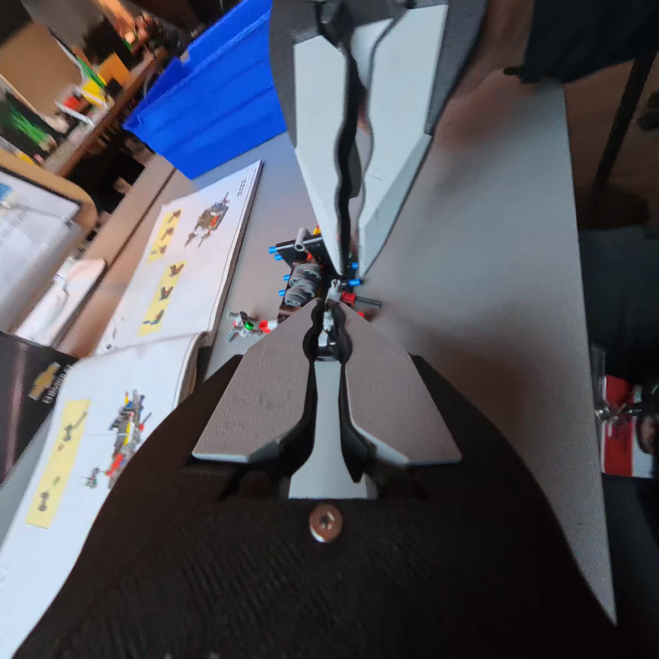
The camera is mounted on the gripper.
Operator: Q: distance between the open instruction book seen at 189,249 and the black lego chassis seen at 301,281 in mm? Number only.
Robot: 230
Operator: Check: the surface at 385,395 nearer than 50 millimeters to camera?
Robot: No.
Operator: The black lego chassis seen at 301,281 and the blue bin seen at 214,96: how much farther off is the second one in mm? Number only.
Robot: 159
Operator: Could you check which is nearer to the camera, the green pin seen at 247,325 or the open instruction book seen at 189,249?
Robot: green pin
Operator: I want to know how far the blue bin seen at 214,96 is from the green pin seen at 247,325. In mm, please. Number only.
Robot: 330
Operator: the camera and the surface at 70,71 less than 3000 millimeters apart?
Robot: Yes.
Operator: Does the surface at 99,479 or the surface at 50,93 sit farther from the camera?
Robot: surface at 50,93
